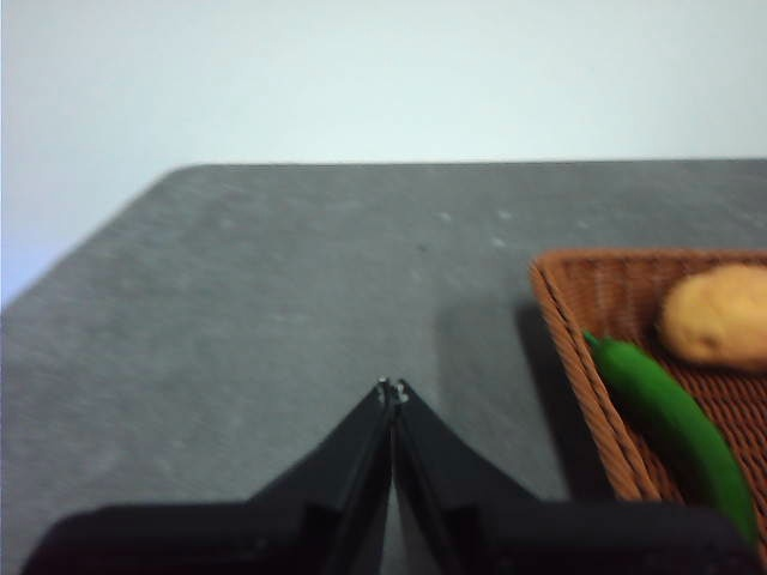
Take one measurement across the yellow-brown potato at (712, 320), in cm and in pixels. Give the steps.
Real size ≈ 6.2 cm
Edge pixels: (712, 267), (712, 365)
Apparent size = 365 - 267 = 98 px
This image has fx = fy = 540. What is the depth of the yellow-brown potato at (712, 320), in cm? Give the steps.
Depth = focal length × real size / apparent size = 540 × 6.2 / 98 = 34.2 cm
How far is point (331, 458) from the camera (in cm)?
9.1
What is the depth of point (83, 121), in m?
0.73
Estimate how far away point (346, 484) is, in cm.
8.3
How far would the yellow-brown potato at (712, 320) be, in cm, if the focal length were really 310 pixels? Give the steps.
Depth = focal length × real size / apparent size = 310 × 6.2 / 98 = 19.6 cm
